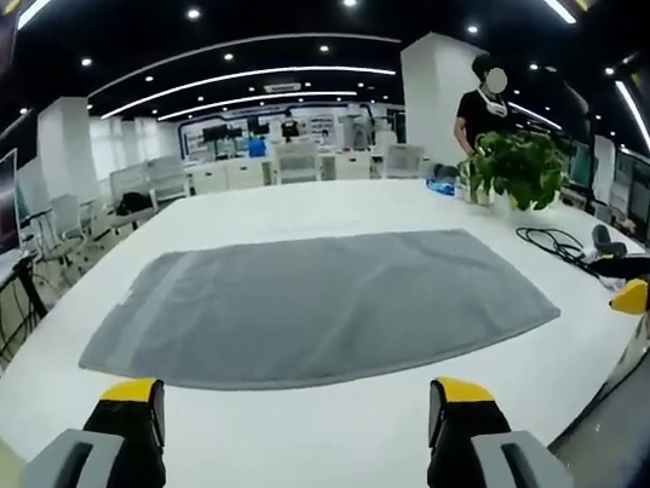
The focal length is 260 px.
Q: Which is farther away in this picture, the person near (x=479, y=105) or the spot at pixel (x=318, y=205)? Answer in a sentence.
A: Of the person near (x=479, y=105) and the spot at pixel (x=318, y=205), the camera is farther from the person near (x=479, y=105).
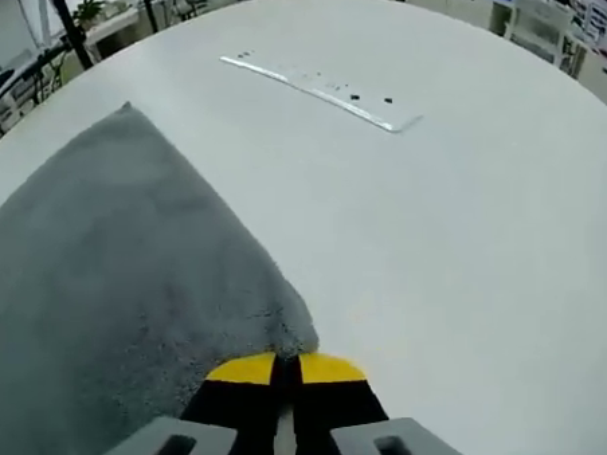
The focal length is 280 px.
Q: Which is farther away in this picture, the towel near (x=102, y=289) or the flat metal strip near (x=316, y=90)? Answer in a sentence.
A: Of the towel near (x=102, y=289) and the flat metal strip near (x=316, y=90), the camera is farther from the flat metal strip.
